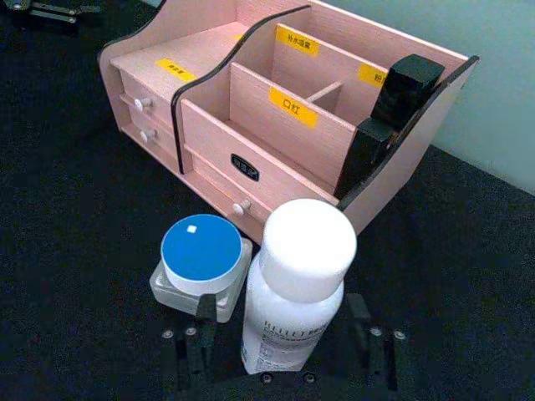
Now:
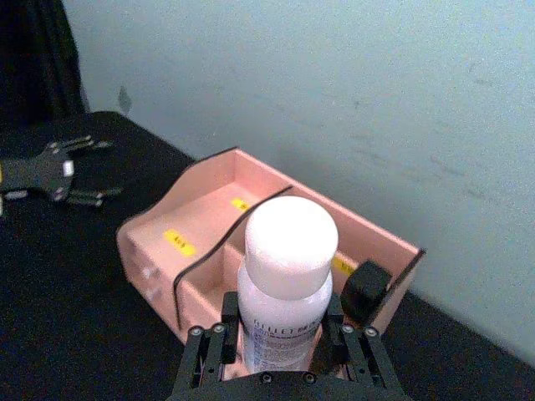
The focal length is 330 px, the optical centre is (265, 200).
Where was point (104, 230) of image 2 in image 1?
[87, 84]
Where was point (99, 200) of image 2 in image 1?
[72, 17]
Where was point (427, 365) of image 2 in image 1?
[455, 208]
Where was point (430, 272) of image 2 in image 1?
[460, 121]
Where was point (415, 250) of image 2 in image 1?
[466, 57]
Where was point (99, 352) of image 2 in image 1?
[91, 193]
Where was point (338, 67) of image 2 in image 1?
out of view
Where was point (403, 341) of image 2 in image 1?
[429, 187]
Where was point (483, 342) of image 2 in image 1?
[514, 190]
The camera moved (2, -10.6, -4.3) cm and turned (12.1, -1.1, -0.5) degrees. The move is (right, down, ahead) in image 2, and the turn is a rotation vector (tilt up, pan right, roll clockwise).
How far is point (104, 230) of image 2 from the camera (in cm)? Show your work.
Same point in image 1: (87, 84)
Lens distortion: small
Corrected for the turn = (87, 84) rotated by (-12.1, 1.1, 0.5) degrees = (104, 157)
Parallax in y = 157 − 230 = -73 px
Pixels from centre = 157 − 200 = -43 px
Depth = (focal length × move down − pixels from centre × move ahead) ÷ parallax = (330 × (-10.6) − (-43) × (-4.3)) ÷ (-73) = (-3498 − 184.9) ÷ (-73) = -3682.9 ÷ (-73) = 50.5 cm
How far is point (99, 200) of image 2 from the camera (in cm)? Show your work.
Same point in image 1: (72, 17)
Lens distortion: small
Corrected for the turn = (72, 17) rotated by (-12.1, 1.1, 0.5) degrees = (98, 100)
Parallax in y = 100 − 200 = -100 px
Pixels from centre = 100 − 200 = -100 px
Depth = (focal length × move down − pixels from centre × move ahead) ÷ parallax = (330 × (-10.6) − (-100) × (-4.3)) ÷ (-100) = (-3498 − 430) ÷ (-100) = -3928 ÷ (-100) = 39.3 cm
